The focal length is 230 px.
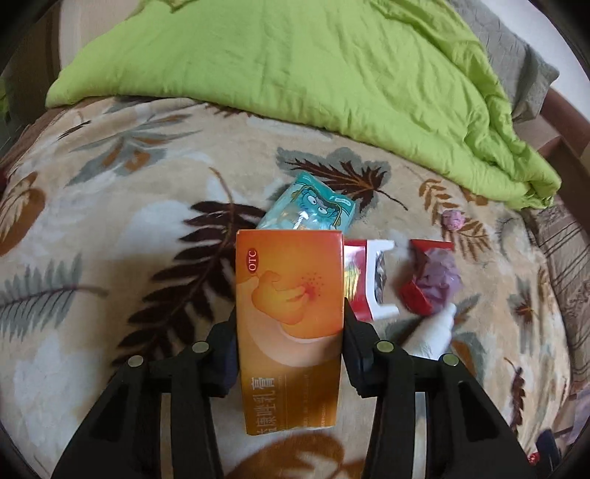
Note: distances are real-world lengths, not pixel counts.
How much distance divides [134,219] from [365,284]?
164 mm

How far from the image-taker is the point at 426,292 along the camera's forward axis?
14.6 cm

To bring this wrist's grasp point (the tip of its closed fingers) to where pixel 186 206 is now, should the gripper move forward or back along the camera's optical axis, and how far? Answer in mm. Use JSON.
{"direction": "forward", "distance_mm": 21}

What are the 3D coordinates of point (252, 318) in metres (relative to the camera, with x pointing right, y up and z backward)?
(-0.016, -0.029, -0.086)

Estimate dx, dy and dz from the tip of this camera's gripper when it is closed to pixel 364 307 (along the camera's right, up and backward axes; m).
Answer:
(0.046, -0.005, -0.005)

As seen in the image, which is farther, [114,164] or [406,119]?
[406,119]

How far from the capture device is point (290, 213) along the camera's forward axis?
15.3 centimetres

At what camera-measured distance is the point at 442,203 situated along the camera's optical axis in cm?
26.4

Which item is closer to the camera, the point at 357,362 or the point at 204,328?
the point at 357,362

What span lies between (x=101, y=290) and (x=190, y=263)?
0.07 meters

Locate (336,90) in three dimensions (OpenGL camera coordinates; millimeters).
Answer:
(60, 217, -258)

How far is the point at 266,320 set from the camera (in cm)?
8.7

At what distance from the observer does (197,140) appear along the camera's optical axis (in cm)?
21.1

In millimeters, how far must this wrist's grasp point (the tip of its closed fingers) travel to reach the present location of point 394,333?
83

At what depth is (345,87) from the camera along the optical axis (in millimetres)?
264

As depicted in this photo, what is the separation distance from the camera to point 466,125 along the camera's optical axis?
34.2 cm

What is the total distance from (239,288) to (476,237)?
302 mm

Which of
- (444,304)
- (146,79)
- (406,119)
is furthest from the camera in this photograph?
(406,119)

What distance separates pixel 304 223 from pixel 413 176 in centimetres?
22.1

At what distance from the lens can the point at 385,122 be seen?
278 mm

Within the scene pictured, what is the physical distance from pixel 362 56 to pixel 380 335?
0.40m

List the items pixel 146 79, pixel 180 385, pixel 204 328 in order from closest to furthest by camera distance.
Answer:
pixel 180 385, pixel 204 328, pixel 146 79

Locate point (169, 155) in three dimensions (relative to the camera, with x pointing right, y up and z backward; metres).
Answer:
(-0.124, 0.090, -0.189)

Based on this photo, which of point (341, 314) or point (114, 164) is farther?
point (114, 164)

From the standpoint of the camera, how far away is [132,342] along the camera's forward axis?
10.0 cm

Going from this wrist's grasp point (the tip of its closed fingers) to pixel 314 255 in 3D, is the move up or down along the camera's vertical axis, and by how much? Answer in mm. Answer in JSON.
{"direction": "up", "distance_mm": 31}

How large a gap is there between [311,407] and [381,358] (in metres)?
0.04
